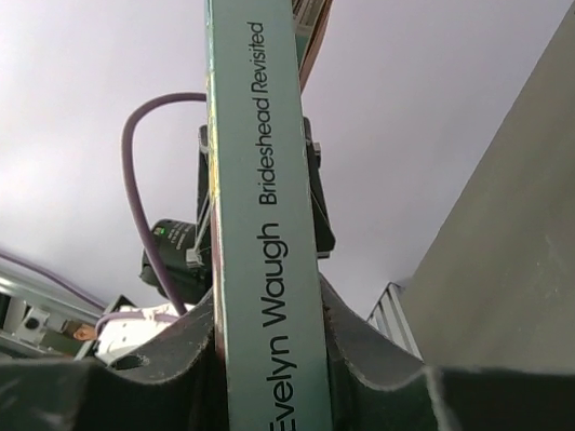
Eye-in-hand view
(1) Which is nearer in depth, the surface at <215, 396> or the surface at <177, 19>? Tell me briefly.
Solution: The surface at <215, 396> is closer.
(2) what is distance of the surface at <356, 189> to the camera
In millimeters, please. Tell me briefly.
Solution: It's about 717 millimeters away.
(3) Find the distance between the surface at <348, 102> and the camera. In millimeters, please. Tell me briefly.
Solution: About 670 millimeters from the camera.
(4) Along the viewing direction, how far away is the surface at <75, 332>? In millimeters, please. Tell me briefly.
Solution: Maybe 814 millimeters.
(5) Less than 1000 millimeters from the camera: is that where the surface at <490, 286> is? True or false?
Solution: True
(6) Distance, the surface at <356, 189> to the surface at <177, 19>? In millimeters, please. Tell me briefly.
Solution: Straight line: 378 millimeters.
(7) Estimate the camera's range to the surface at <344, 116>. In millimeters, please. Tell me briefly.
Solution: 678 millimeters, roughly.
